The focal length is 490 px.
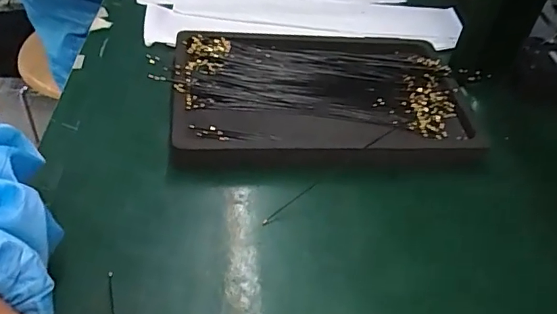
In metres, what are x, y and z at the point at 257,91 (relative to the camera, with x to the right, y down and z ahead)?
(-0.017, -0.055, 0.409)

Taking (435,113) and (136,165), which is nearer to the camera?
(136,165)

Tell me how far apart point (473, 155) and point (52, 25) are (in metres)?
0.710

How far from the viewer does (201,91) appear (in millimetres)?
398

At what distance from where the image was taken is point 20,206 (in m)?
0.207

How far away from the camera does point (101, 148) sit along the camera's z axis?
37.1cm

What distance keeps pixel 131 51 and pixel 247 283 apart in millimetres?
264

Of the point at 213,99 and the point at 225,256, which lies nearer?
the point at 225,256

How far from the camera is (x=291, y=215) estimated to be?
0.336 metres

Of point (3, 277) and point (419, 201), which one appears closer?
point (3, 277)

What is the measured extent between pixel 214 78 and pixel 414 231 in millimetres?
203

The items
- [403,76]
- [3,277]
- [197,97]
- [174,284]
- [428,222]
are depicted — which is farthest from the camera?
[403,76]

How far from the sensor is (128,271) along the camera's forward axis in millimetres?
293

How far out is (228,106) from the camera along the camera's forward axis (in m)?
0.395

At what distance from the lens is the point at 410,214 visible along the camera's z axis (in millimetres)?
346

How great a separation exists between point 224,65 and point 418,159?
0.185 metres

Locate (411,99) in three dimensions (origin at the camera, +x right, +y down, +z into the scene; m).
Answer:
(0.113, -0.049, 0.417)

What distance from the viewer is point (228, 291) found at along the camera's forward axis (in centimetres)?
29.5

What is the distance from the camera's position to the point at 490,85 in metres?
0.447

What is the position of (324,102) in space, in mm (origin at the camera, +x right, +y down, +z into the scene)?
(39, -46, 411)

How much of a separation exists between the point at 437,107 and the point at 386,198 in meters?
0.110

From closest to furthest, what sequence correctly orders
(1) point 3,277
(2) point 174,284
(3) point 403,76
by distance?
1. (1) point 3,277
2. (2) point 174,284
3. (3) point 403,76

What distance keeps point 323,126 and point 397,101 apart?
0.243 feet
